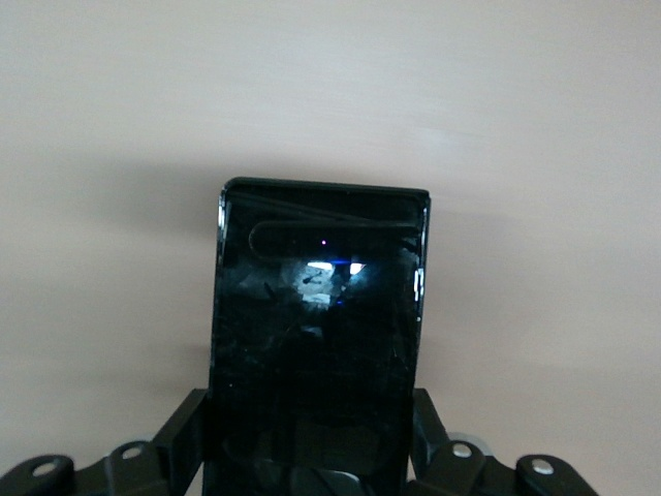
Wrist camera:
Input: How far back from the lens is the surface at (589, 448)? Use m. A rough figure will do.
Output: 0.23 metres
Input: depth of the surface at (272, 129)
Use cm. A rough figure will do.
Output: 18 centimetres
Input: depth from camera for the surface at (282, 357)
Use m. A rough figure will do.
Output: 0.13 metres
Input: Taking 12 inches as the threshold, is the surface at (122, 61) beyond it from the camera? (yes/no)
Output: no
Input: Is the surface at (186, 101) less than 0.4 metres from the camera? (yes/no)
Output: yes
